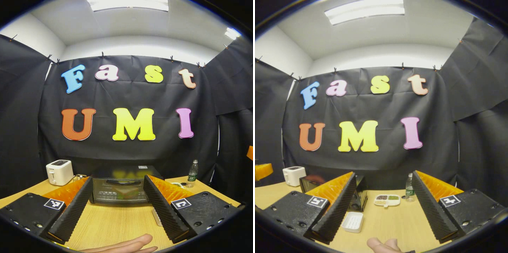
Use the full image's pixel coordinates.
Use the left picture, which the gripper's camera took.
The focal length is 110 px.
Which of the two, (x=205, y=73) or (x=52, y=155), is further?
(x=205, y=73)

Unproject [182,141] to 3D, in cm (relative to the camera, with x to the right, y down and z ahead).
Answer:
(49.7, 14.8, 90.9)

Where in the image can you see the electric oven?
(121, 186)

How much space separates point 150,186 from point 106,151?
766mm

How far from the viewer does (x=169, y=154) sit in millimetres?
884

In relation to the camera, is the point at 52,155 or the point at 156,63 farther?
the point at 156,63

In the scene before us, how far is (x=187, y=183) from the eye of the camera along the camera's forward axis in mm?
554

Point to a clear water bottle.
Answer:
(192, 173)

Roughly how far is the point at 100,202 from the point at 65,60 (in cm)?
161.6

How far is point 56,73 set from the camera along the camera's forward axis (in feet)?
2.917

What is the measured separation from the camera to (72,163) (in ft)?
2.624

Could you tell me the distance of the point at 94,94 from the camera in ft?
3.007

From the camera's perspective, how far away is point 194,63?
1.089 metres

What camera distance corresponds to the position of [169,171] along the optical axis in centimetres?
87.0

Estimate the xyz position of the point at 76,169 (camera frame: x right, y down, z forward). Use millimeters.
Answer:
(-409, 404, 796)

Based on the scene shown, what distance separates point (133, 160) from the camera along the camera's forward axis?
847 millimetres

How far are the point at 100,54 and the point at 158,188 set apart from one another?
143.2 cm

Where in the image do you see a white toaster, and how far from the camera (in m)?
(59, 172), 0.523 m

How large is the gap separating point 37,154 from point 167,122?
1226 millimetres

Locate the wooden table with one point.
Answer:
[113,225]

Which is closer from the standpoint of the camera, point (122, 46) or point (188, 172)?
point (188, 172)
